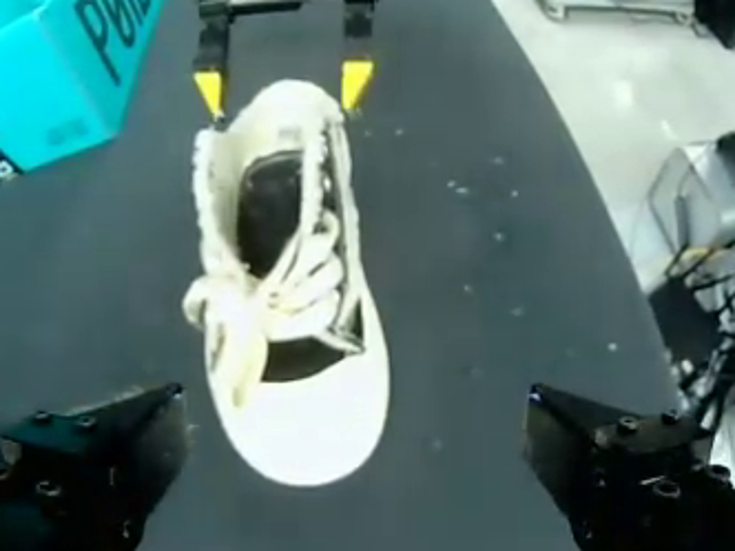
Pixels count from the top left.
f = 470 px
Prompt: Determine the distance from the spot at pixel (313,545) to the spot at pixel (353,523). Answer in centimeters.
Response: 2.6 centimeters

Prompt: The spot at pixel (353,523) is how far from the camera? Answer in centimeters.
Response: 22.8 centimeters

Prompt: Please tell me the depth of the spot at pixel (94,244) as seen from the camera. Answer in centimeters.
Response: 33.4 centimeters

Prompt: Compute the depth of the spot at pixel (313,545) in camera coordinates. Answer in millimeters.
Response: 224 millimeters

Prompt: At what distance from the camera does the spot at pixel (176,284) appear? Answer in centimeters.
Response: 30.9 centimeters

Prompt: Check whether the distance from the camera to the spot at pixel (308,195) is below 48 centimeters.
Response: yes

